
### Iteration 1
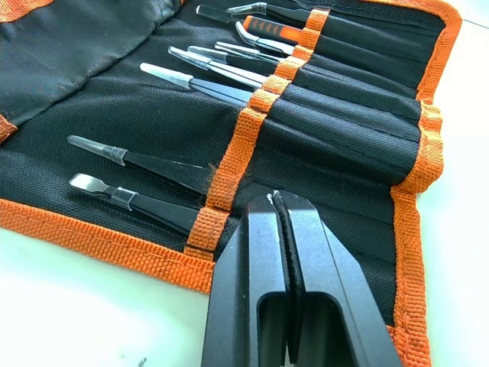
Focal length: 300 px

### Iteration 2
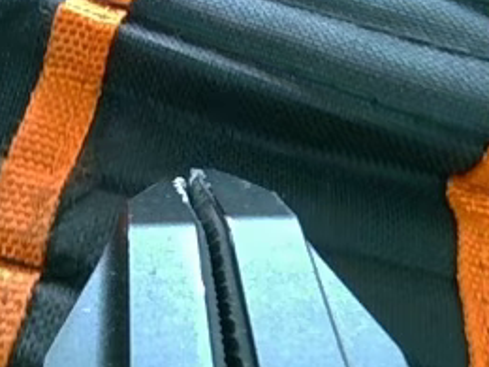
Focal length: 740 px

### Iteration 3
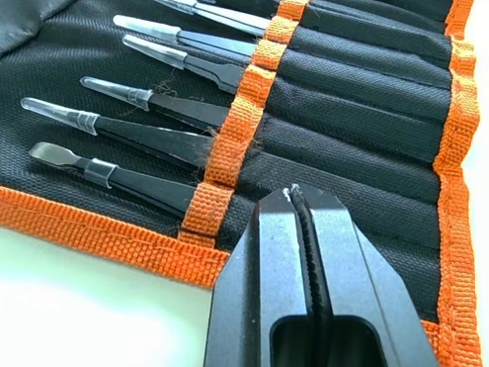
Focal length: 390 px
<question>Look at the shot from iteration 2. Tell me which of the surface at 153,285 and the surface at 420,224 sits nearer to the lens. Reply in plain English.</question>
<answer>The surface at 153,285 is the nearer one.</answer>
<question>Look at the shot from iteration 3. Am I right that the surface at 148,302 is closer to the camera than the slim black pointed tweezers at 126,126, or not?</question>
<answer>Yes.</answer>

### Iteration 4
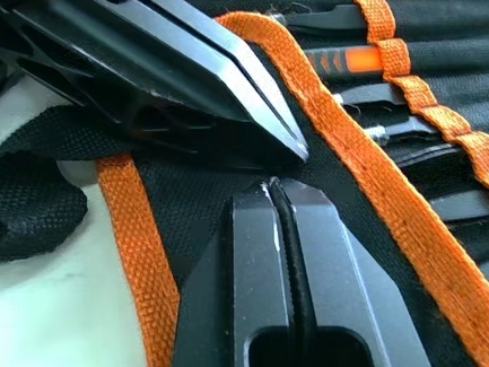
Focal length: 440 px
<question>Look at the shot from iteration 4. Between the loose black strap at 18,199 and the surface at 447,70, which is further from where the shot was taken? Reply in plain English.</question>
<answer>Probably the surface at 447,70.</answer>
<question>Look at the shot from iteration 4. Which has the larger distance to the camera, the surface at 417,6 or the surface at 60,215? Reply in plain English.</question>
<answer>The surface at 417,6 is more distant.</answer>
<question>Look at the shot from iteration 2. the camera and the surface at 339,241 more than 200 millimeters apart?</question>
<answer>No.</answer>
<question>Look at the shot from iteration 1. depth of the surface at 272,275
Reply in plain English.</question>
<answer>Looks like 61 millimeters.</answer>
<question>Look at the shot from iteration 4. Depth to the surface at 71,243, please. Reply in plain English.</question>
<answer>Around 105 millimeters.</answer>
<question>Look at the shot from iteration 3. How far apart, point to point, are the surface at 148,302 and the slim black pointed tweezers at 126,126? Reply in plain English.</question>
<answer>Around 54 millimeters.</answer>
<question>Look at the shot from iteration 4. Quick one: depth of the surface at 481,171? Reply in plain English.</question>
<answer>I'd estimate 110 millimeters.</answer>
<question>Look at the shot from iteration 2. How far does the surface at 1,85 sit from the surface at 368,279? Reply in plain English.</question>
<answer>63 millimeters or so.</answer>
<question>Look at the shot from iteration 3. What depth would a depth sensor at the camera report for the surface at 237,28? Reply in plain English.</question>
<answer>148 millimeters.</answer>
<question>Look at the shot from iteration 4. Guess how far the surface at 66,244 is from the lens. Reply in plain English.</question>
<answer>The surface at 66,244 sits about 105 millimeters away.</answer>
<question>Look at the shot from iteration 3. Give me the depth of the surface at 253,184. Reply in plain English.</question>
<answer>Its depth is about 114 millimeters.</answer>
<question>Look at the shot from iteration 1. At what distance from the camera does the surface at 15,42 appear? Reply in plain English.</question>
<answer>Estimated at 136 millimeters.</answer>
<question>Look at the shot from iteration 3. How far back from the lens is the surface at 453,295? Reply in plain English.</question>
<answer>Somewhere near 101 millimeters.</answer>
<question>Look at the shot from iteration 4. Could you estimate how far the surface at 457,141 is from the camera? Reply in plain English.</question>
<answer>It's 115 millimeters away.</answer>
